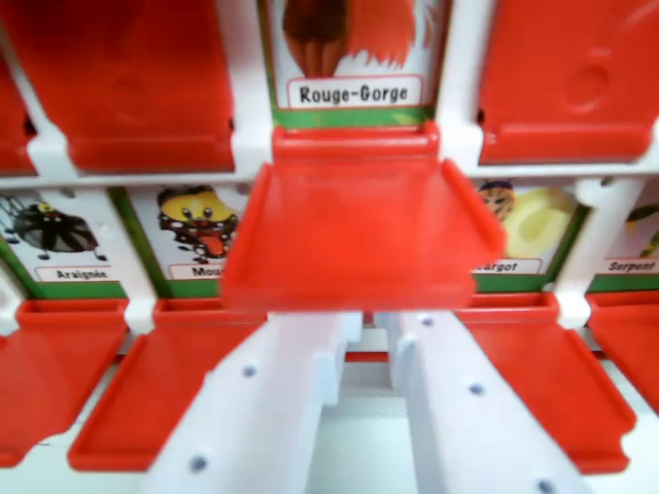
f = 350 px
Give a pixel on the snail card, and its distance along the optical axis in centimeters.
(x=532, y=228), 7.4 centimetres
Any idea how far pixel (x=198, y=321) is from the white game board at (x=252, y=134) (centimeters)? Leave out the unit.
4.7
